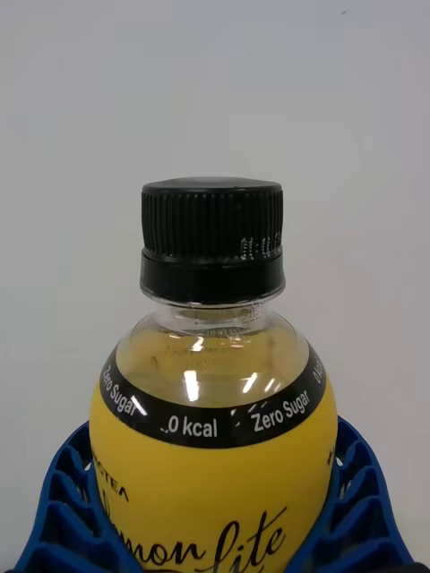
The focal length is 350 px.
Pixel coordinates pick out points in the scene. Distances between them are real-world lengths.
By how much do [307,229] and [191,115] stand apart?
93 millimetres

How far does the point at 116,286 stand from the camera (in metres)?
0.214

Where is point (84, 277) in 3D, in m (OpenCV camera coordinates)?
(-0.079, -0.006, 0.214)

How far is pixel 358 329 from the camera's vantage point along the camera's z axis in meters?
0.208

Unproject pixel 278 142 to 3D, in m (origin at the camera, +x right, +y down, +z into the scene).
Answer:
(0.036, -0.081, 0.197)

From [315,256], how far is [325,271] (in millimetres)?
11

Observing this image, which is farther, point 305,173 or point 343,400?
point 343,400

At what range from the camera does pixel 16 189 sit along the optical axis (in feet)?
0.680

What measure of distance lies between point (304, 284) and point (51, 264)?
0.153 m

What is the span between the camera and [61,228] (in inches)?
8.24

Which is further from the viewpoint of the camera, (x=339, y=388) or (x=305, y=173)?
(x=339, y=388)

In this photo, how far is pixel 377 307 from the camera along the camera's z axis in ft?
0.671

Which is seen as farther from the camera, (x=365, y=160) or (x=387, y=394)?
(x=387, y=394)

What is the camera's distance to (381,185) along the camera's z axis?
196mm

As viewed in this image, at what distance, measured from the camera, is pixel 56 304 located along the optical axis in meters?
0.219

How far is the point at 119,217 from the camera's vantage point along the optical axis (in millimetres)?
206

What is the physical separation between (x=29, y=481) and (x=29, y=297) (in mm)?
137

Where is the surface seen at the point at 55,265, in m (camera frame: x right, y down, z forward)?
(-0.097, -0.013, 0.213)

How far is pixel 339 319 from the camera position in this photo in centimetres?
20.7

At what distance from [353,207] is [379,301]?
0.057 metres

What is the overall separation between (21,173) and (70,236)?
46mm
